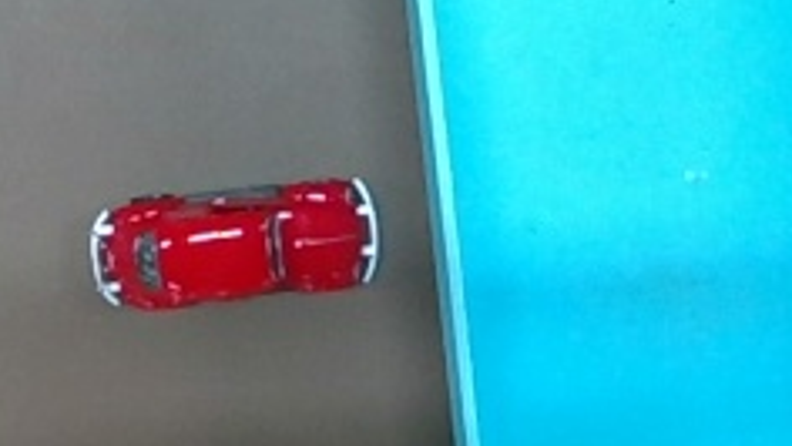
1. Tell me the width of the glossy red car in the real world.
~4.1 centimetres
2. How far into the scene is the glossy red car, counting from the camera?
~50.2 centimetres
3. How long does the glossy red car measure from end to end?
~11.7 centimetres
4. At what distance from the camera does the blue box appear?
~52.6 centimetres
